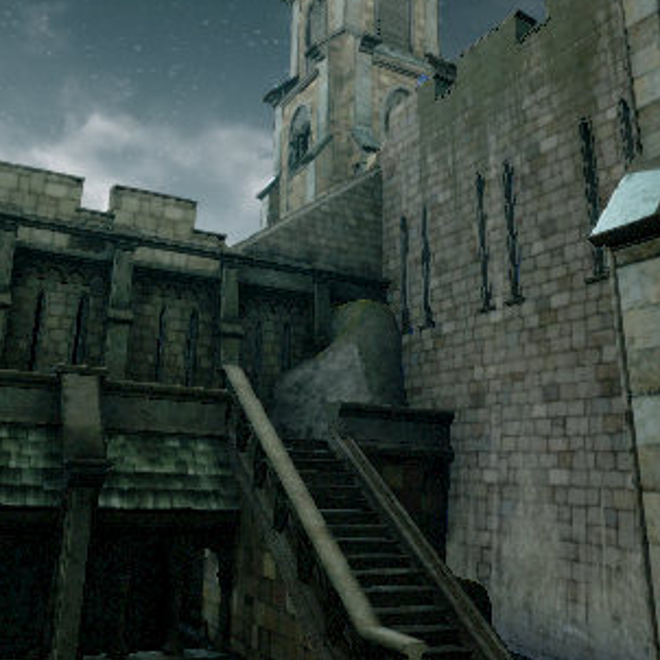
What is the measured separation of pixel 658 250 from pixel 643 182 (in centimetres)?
101

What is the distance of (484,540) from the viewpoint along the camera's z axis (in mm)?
15782

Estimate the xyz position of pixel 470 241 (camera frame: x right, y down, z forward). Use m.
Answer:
(3.47, -2.32, 17.99)

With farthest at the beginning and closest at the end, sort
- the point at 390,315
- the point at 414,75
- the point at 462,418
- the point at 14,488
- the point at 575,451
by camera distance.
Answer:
the point at 414,75
the point at 390,315
the point at 462,418
the point at 575,451
the point at 14,488

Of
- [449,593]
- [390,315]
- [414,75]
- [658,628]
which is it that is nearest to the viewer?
[658,628]

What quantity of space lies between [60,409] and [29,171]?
662 cm

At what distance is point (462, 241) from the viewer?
720 inches

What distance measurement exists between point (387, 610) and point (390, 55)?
894 inches

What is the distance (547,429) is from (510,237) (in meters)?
4.62

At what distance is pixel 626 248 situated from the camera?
8.72 metres

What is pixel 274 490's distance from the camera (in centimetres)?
1226

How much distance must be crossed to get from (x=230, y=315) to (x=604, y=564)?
32.5 ft

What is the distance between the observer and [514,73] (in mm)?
17221

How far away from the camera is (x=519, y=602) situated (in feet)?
48.1

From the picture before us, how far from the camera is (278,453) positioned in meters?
12.4

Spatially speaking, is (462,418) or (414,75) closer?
(462,418)

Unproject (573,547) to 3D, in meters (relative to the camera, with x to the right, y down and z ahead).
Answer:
(4.38, 3.90, 13.83)

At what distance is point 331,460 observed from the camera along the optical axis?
14996mm

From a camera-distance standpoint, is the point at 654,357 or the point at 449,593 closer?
the point at 654,357

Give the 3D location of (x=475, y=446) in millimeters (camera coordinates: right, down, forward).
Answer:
(3194, 2556, 16631)

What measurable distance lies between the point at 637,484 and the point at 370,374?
1017cm

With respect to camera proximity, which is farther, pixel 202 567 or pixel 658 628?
pixel 202 567

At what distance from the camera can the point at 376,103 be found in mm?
27191
